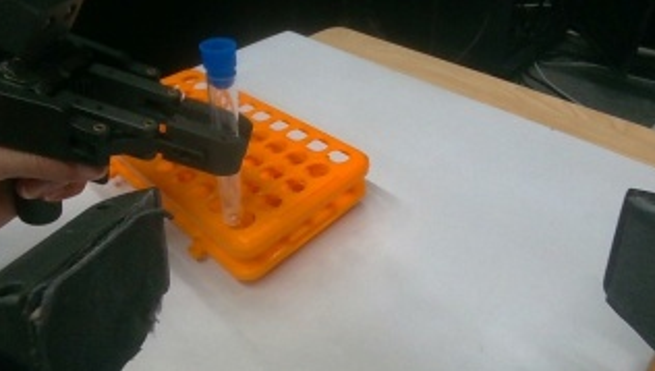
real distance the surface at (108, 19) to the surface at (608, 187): 1.051m.
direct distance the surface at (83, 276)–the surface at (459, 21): 1.633m.
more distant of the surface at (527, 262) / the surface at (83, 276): The surface at (527, 262).
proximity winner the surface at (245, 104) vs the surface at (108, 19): The surface at (245, 104).
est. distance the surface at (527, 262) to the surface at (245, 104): 0.263m.
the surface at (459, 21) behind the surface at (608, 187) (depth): 1.159m.
